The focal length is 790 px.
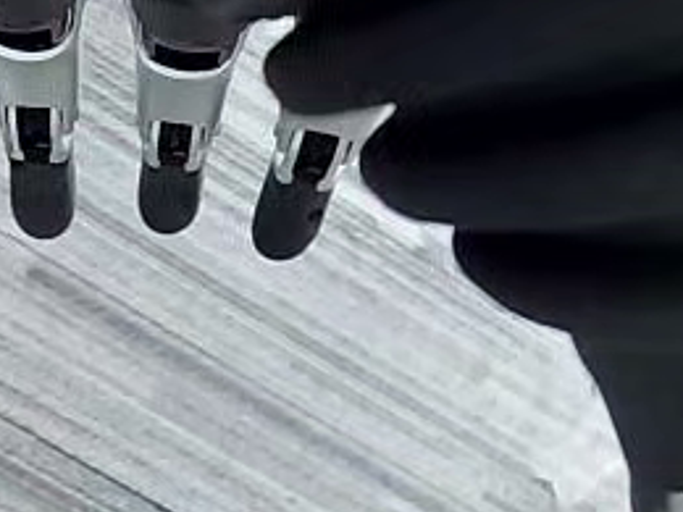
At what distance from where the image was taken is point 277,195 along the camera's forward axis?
0.700ft

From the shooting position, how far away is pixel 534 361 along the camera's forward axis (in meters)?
0.793

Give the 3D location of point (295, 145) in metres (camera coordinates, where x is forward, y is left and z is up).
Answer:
(0.191, 0.011, 0.025)

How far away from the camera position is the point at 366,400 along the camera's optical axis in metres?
0.704

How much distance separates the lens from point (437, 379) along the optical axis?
74.1cm

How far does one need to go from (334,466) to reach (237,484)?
89mm

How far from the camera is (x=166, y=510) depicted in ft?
1.955

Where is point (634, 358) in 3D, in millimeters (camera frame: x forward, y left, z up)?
(98, -33, -12)

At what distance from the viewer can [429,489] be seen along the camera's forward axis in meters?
0.700

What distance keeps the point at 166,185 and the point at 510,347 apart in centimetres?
61.8

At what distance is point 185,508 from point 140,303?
0.172 m

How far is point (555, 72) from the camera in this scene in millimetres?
65

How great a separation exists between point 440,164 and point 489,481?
0.694 meters

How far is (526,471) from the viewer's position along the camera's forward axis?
29.46 inches

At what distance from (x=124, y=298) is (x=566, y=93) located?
0.602m

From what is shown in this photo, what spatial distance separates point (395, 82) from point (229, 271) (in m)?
0.623

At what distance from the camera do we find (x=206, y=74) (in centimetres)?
18.0

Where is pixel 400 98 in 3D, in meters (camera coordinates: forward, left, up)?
(0.075, -0.005, 0.013)
